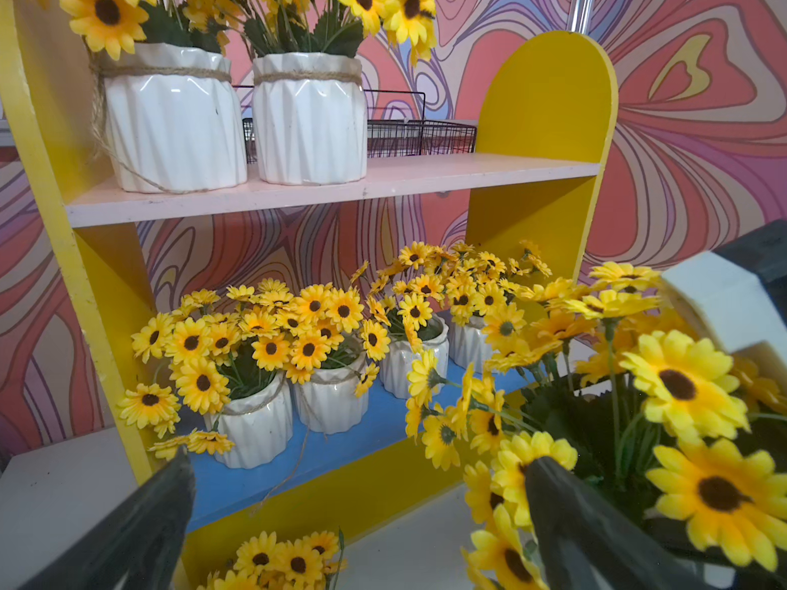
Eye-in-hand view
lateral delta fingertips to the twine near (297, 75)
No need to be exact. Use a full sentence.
The lateral shift required before the jaws line up with the twine near (297, 75) is 4 centimeters left.
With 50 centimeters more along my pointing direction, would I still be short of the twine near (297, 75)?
no
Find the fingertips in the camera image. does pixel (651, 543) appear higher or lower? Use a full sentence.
Pixel (651, 543) is lower in the camera image.
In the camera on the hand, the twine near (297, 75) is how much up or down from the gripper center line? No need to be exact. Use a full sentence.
In end-effector coordinates, the vertical delta from the gripper's pointing axis to the twine near (297, 75) is 10 centimeters up.
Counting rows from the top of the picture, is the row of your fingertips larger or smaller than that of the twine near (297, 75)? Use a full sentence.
The row number is larger for the fingertips.
